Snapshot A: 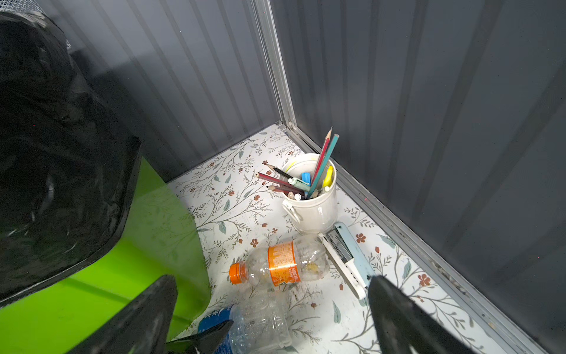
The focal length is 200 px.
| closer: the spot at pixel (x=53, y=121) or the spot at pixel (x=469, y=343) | spot at pixel (x=53, y=121) |
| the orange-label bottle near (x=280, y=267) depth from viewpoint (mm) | 295 |
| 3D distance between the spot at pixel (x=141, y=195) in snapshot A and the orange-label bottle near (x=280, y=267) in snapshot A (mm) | 223 |
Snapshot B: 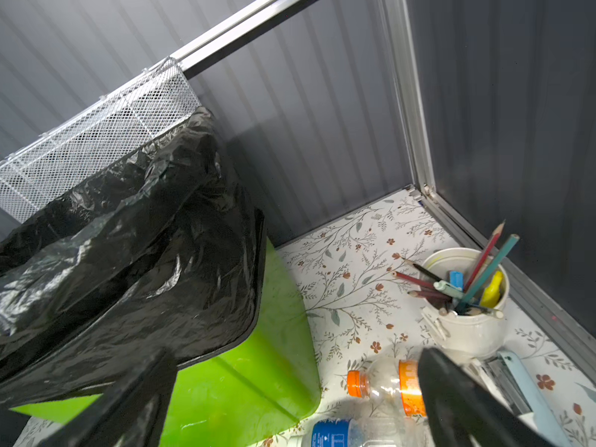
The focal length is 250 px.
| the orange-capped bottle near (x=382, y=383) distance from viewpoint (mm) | 321 |
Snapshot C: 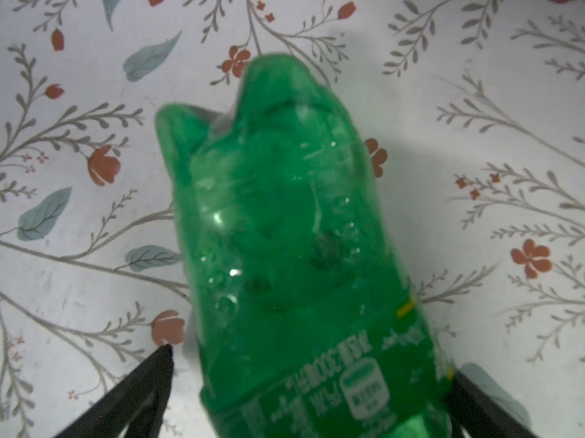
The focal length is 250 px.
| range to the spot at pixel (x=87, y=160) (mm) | 112 |
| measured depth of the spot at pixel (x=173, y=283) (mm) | 106 |
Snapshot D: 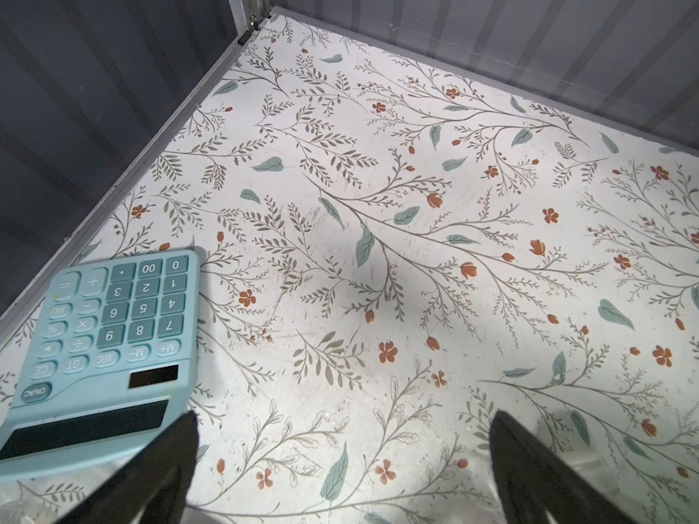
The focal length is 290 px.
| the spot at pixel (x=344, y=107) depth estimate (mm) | 339 |
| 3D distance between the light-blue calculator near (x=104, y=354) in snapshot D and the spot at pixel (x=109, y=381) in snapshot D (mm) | 19 |
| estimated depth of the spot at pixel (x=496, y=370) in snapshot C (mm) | 96 |
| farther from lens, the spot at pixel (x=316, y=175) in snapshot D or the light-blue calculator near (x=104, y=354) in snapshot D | spot at pixel (x=316, y=175) in snapshot D |
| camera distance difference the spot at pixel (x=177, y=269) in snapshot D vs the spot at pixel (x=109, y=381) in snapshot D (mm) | 41 |
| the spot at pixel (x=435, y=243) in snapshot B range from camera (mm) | 486 |
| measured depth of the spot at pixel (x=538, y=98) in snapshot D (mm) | 361 |
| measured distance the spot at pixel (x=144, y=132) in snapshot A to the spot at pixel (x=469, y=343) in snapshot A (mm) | 710 |
